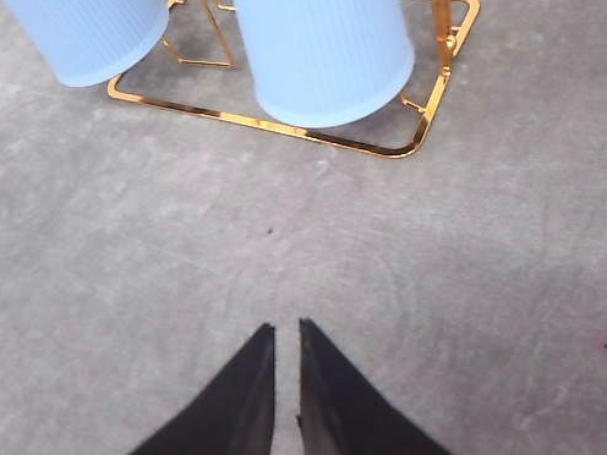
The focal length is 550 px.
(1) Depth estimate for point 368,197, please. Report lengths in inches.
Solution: 11.2 in or so.
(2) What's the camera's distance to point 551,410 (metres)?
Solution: 0.214 m from the camera.
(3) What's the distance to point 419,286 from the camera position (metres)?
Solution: The camera is 0.252 m from point 419,286.
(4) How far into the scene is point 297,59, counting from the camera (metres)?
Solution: Somewhere near 0.237 m.
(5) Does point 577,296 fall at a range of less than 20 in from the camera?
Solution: yes
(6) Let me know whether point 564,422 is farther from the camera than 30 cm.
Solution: no
